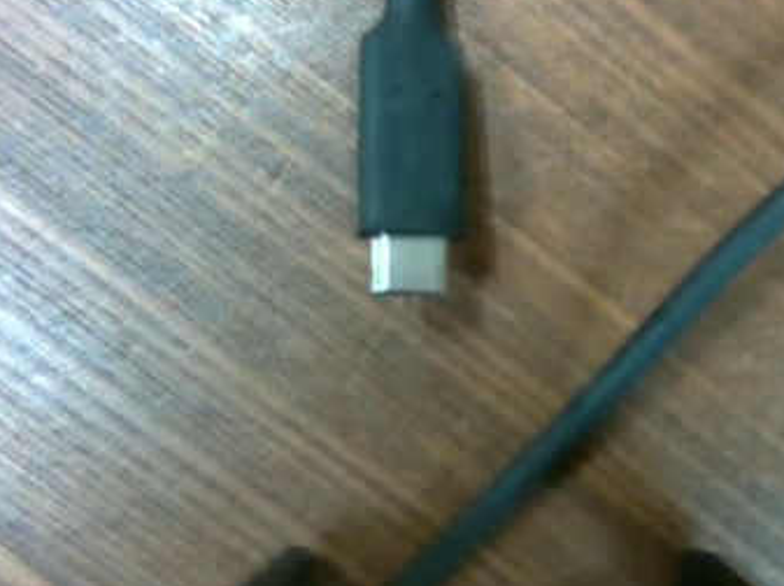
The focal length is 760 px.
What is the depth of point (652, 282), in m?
0.094
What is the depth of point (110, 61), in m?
0.092
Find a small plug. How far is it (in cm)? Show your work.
Position in the image: (412, 203)
Edges: (359, 94), (464, 94)
Apparent size = 464 - 359 = 105 px
Physical size ~ 1.2 cm
Depth = focal length * physical size / apparent size = 760 * 1.2 / 105 = 8.7 cm
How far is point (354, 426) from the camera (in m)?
0.096
